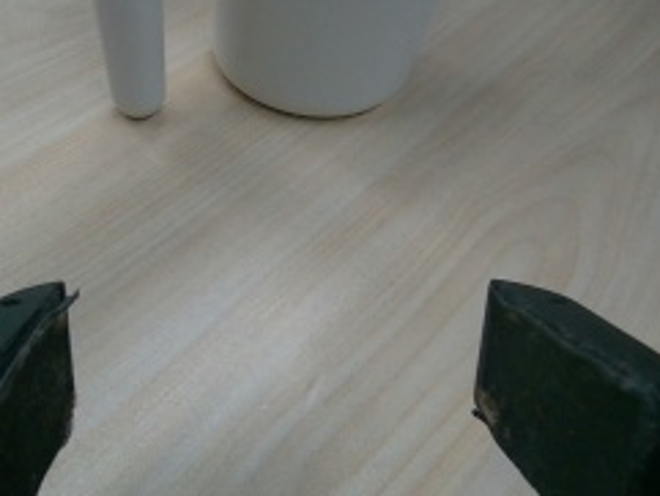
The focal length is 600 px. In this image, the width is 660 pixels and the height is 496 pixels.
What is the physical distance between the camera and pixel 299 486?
5.08 inches

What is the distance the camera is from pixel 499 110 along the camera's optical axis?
0.225 meters

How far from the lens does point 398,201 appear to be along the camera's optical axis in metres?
0.188

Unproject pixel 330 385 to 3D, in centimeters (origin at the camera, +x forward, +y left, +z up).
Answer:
(14.6, 0.0, -3.3)

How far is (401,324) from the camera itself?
16.0cm

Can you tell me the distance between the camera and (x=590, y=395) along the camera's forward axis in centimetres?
7.7

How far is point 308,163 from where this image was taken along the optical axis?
0.191 m

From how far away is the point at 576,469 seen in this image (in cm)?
7.9

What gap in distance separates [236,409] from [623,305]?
113 millimetres

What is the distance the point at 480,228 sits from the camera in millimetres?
188

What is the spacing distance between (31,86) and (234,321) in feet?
0.370

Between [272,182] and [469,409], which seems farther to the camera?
[272,182]

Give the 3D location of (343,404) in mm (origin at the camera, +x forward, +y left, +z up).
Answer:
(143, -3, -37)

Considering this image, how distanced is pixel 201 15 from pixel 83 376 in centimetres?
15.5

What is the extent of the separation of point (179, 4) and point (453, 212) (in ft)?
0.447

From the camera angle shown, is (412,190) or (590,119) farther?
(590,119)
